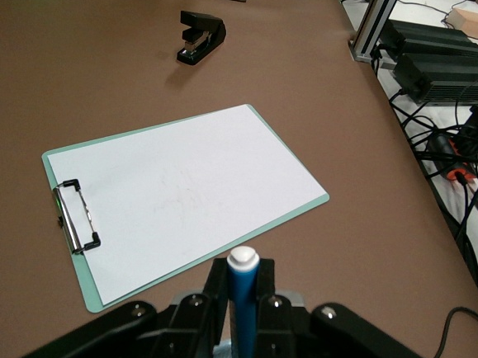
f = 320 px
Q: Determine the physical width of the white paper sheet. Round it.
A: About 0.28 metres across.
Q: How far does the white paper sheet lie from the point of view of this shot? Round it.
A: Its depth is about 0.38 metres.
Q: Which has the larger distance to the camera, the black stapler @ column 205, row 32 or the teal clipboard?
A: The black stapler, by depth.
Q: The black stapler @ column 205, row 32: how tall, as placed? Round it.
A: It stands 0.08 metres high.
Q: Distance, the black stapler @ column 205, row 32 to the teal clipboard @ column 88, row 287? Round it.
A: That's roughly 0.48 metres.
